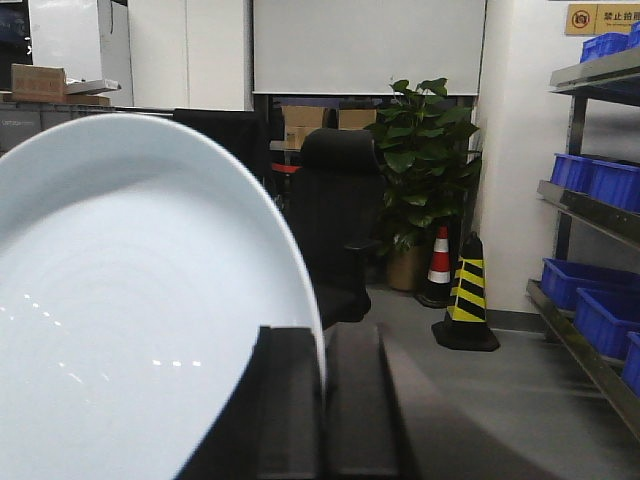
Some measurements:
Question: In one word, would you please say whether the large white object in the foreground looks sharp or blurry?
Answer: Blurry

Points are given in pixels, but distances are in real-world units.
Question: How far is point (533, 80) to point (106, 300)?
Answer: 2.63 m

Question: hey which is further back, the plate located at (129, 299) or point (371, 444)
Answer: the plate located at (129, 299)

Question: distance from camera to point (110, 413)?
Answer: 0.16 m

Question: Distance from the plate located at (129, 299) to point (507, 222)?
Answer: 2.64 m

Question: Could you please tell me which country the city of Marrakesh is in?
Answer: Morocco

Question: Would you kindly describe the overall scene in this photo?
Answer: The photo shows an indoor workspace with a grey floor and white walls, with a large white rounded object close to the camera on the left. Behind it are a black office chair, cardboard boxes and some greenery. Metal shelves holding blue bins stand along the right side.

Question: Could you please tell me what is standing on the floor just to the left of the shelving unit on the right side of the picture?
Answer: It is a black and yellow striped safety cone.

